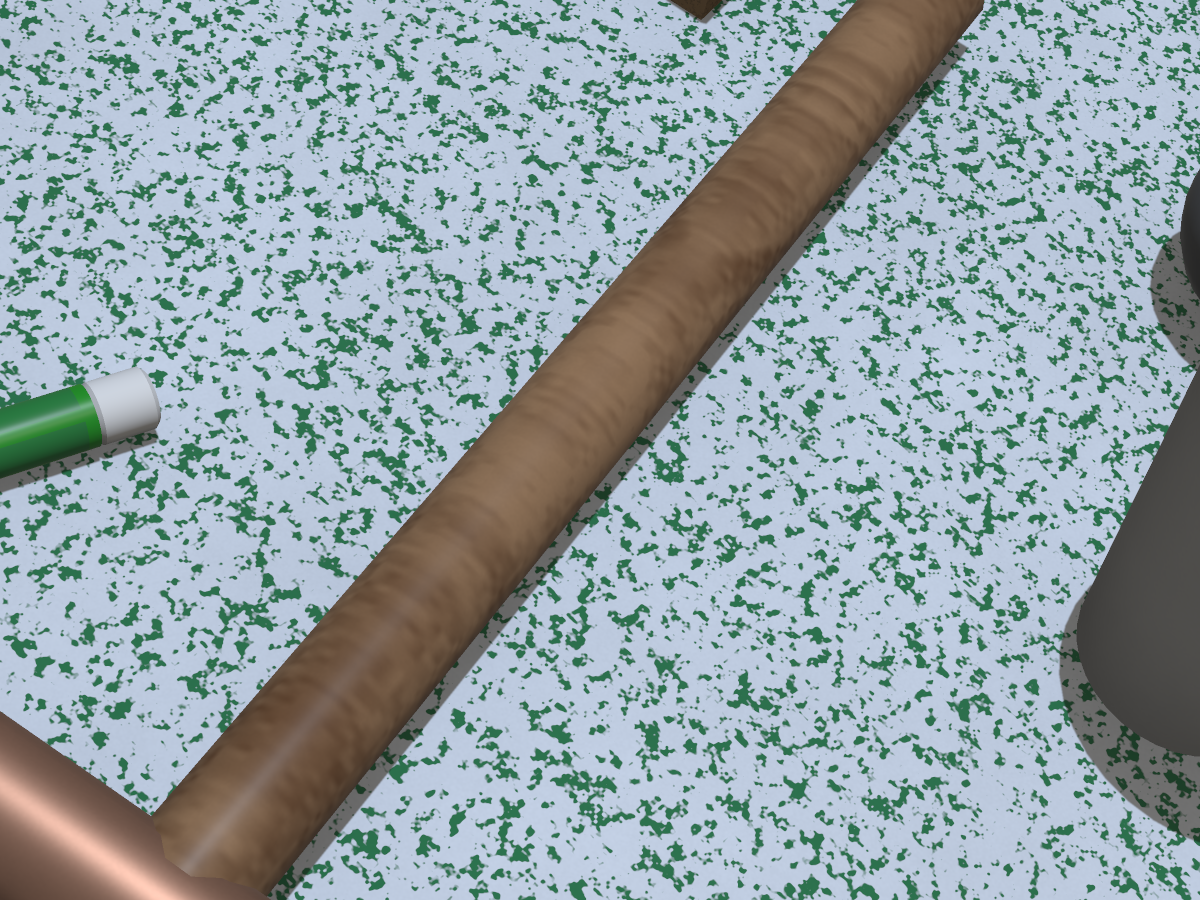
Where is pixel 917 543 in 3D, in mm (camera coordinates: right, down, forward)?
(66, 20, 502)

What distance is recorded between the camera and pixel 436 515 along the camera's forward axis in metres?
0.46

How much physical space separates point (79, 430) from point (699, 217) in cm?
13.7

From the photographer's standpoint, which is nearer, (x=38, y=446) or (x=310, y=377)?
(x=38, y=446)

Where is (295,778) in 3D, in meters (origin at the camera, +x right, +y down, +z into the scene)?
(-0.053, 0.057, 0.419)

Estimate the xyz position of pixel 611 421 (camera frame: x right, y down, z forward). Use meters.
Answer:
(0.002, -0.006, 0.477)

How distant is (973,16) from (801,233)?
8.6 centimetres

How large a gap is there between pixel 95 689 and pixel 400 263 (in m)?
0.12

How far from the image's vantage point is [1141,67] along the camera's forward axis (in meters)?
0.60

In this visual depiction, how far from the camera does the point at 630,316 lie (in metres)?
0.49

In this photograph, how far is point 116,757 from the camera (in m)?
0.44

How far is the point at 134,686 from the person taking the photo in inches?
17.72

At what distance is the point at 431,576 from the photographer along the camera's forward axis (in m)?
0.45

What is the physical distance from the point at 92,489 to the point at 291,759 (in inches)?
3.29

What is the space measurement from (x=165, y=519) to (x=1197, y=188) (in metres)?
0.24

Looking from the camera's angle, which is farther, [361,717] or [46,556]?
[46,556]

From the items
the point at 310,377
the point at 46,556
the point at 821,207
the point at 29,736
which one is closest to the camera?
the point at 29,736

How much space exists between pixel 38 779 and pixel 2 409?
3.46 inches

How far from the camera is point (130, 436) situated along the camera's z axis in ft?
1.56

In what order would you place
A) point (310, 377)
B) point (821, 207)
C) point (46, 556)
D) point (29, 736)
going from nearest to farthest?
1. point (29, 736)
2. point (46, 556)
3. point (310, 377)
4. point (821, 207)

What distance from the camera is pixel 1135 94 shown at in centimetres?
59.0

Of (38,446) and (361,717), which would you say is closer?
(361,717)

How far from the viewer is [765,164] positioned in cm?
51.9
